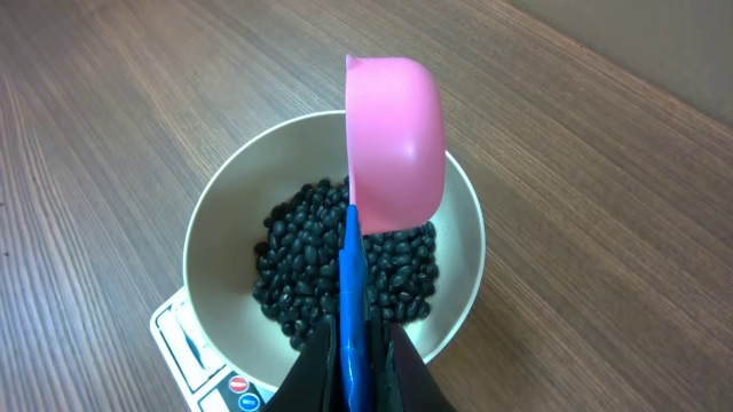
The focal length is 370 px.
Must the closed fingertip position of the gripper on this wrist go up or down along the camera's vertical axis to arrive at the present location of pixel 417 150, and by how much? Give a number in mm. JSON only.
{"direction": "up", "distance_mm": 52}

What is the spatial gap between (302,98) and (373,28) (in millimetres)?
122

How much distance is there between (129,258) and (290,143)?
19.8cm

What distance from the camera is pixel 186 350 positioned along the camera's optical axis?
27.1cm

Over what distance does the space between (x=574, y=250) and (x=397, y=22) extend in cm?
30.3

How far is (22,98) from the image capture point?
1.441 feet

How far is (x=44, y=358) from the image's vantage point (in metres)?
0.300

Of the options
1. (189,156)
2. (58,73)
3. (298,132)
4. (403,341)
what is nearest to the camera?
(403,341)

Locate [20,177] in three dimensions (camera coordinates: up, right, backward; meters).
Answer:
(0.029, -0.360, -0.386)

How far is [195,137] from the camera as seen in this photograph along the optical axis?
38.0 cm

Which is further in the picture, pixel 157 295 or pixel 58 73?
pixel 58 73

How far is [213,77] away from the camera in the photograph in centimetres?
41.6

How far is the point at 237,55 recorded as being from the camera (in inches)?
16.81

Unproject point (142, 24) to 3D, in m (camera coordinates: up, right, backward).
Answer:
(0.234, -0.284, -0.475)

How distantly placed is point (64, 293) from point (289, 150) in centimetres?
24.9

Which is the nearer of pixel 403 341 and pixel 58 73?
pixel 403 341

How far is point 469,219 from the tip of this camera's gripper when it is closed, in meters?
0.130

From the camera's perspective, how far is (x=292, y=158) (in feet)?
0.850

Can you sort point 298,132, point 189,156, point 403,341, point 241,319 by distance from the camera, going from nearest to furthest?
point 403,341
point 241,319
point 298,132
point 189,156

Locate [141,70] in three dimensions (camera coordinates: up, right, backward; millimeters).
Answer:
(160, -262, -436)

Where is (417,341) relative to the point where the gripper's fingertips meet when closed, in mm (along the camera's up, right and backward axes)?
(-44, 32, -120)

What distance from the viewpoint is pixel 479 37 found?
39.4cm

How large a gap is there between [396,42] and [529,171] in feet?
0.661

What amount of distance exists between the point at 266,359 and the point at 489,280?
0.563 ft

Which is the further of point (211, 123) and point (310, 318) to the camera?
point (211, 123)

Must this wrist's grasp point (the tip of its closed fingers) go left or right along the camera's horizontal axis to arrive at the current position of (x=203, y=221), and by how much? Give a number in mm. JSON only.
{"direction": "left", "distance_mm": 96}

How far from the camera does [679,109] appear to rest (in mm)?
327
